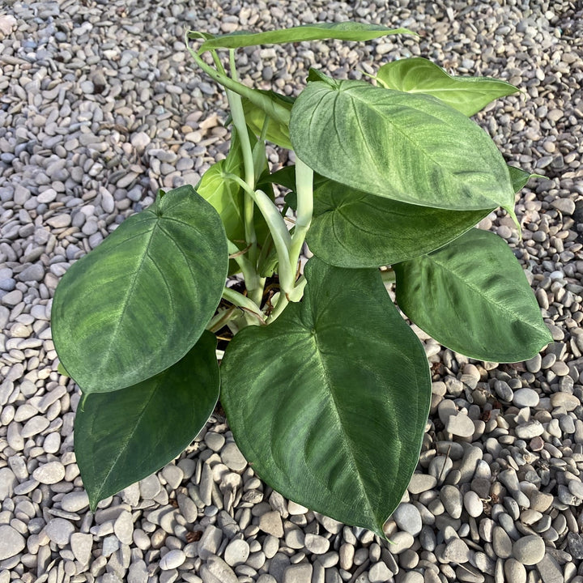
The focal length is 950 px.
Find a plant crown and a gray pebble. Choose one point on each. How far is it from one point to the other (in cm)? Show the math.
Plant crown: at (323, 318), depth ≈ 65.4 cm
Gray pebble: at (408, 518), depth ≈ 76.6 cm
Difference in the image plane ≈ 17.9 cm
Depth difference = 76.6 - 65.4 = 11.2 cm
Straight-line distance = √(difference in the image plane² + depth difference²) = √(17.9² + 11.2²) = 21.1 cm
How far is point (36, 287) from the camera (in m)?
0.965
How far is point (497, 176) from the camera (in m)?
0.533
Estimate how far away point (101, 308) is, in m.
0.556
